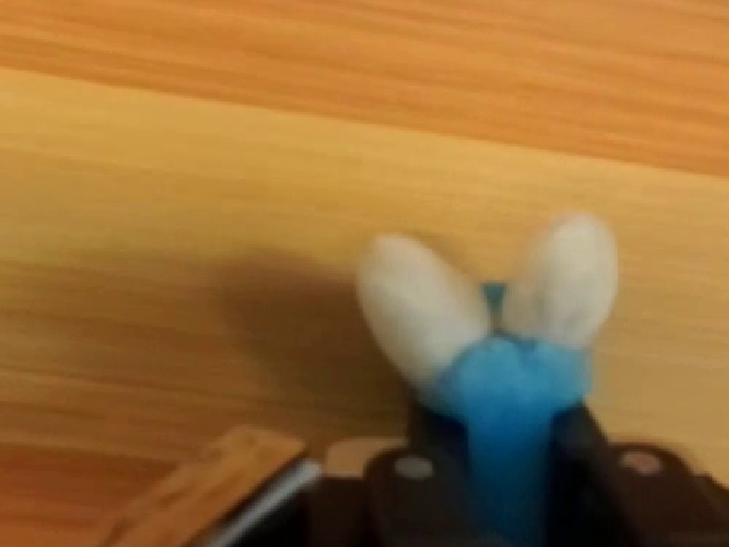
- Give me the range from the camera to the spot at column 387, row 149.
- The spot at column 387, row 149 sits about 7.5 inches away.
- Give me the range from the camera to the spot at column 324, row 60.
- The spot at column 324, row 60 sits about 7.3 inches away.
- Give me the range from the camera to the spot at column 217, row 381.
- The spot at column 217, row 381 sits about 7.7 inches away.
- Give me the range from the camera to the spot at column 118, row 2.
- The spot at column 118, row 2 sits about 7.1 inches away.
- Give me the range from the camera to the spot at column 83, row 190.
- The spot at column 83, row 190 sits about 7.3 inches away.
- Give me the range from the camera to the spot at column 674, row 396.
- The spot at column 674, row 396 sits about 8.1 inches away.
